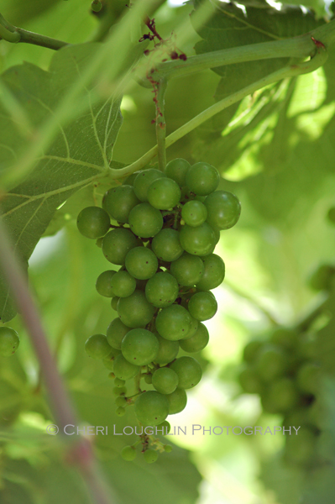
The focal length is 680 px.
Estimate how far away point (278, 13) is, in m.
0.33
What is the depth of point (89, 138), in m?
0.27
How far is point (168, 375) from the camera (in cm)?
25.2
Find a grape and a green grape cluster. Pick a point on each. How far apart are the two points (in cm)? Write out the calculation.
Grape: at (135, 310), depth: about 25.4 cm
Green grape cluster: at (158, 282), depth: about 24.9 cm
Gap in the image plane: about 1.4 cm
Depth gap = 25.4 - 24.9 = 0.5 cm
Straight-line distance = sqrt(gap in the image plane^2 + depth gap^2) = sqrt(1.4^2 + 0.5^2) = 1.5 cm
